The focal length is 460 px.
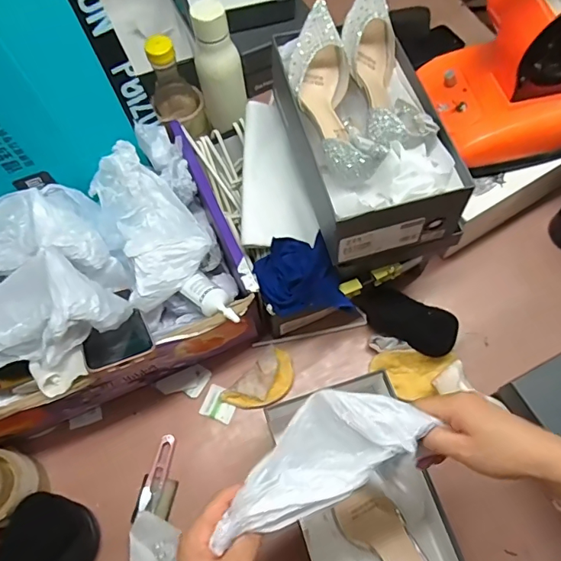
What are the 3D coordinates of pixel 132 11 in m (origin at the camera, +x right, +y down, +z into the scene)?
(-0.287, -0.521, 0.945)

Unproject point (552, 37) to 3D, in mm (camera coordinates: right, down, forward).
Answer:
(314, -278, 536)

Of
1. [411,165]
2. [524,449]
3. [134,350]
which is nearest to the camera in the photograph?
[524,449]

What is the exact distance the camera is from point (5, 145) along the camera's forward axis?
585 mm

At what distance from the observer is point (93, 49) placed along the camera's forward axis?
1.812 ft

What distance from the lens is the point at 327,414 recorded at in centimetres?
39.7

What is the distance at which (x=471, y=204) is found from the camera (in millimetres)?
636

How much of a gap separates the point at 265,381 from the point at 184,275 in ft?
0.590

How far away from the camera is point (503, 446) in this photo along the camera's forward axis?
1.190 feet

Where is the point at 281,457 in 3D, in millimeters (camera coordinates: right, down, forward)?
(1, 149, 377)

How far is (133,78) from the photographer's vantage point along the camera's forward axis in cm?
59.8

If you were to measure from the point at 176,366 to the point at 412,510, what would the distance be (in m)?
0.354

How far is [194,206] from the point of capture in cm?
67.0

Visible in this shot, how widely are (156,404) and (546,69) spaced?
660mm

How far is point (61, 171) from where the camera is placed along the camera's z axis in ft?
2.080

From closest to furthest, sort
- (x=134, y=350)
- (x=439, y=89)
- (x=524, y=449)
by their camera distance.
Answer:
(x=524, y=449)
(x=134, y=350)
(x=439, y=89)

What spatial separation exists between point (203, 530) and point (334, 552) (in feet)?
0.728

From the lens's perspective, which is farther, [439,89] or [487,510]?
[439,89]

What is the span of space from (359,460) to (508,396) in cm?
27.8

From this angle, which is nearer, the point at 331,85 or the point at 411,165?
the point at 411,165

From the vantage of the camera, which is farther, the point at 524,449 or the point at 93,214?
the point at 93,214

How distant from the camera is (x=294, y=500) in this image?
35.3 centimetres

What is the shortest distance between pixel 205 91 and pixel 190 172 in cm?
17.0
